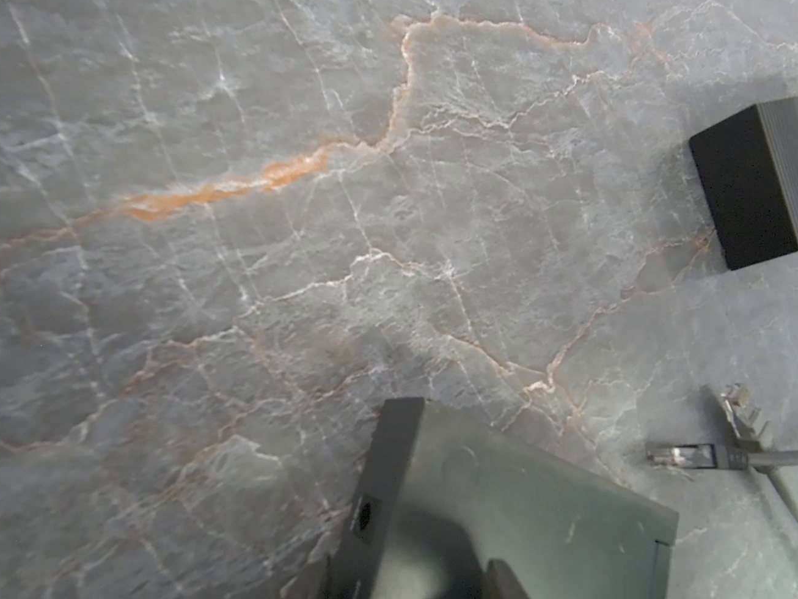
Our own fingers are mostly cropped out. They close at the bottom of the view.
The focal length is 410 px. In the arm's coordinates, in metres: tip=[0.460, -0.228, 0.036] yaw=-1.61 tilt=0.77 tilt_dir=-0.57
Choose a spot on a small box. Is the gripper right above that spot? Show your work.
Small box: at (789, 172)
Spot straight below the gripper: (396, 592)
Error right in the image ≈ 0.193 m
Error up in the image ≈ 0.145 m
Image right, in the arm's axes = (cos(yaw), sin(yaw)) = (cos(-1.61), sin(-1.61)) = (-0.039, -0.999)
Image up, in the arm's axes = (-sin(yaw), cos(yaw)) = (0.999, -0.039)
Move = error right × image right + error up × image up = 0.193 × (-0.039, -0.999) + 0.145 × (0.999, -0.039) = (0.137, -0.198) m
Target = tip + move = (0.460, -0.228) + (0.137, -0.198) = (0.597, -0.426) m
Length of the move = √(0.137² + (-0.198)²) = 0.241 m
Lined up (within 0.02 m)? 0.241 ≥ 0.02, so no
